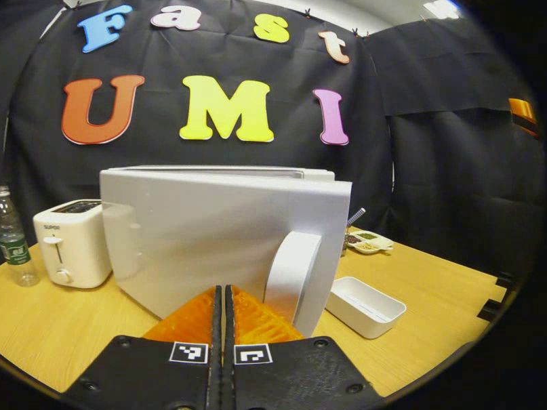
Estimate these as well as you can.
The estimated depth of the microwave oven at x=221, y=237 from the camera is 6.1 in.
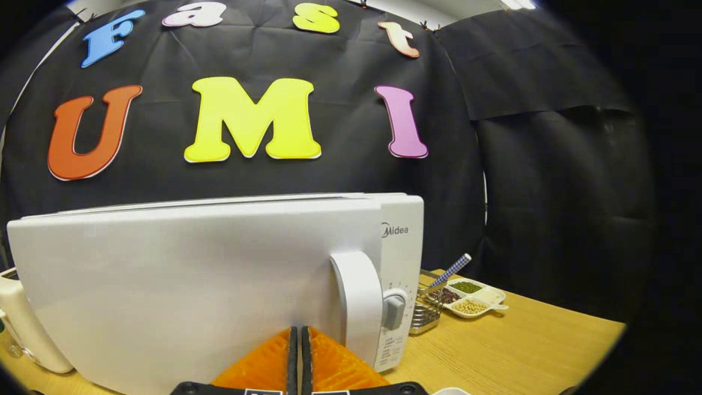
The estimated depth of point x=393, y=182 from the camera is 27.1 in.
